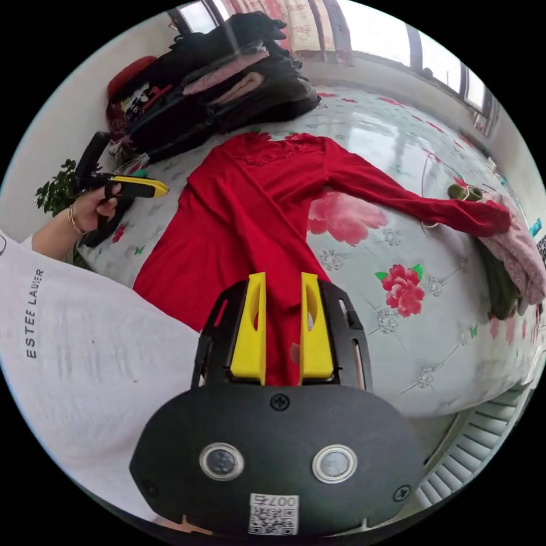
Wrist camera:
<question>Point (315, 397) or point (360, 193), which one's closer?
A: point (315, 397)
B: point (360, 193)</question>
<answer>A</answer>
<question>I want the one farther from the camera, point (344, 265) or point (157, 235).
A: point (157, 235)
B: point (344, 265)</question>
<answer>A</answer>
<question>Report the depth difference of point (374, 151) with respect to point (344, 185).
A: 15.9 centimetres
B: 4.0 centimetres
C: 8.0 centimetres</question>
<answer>B</answer>
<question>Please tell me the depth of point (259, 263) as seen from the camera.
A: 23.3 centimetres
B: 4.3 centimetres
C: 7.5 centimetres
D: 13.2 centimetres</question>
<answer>A</answer>
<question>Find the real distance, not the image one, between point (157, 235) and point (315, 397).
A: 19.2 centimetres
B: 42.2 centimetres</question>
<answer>B</answer>
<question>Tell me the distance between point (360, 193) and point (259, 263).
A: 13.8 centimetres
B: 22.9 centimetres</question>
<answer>B</answer>
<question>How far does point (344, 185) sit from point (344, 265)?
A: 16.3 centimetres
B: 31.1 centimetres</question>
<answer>A</answer>
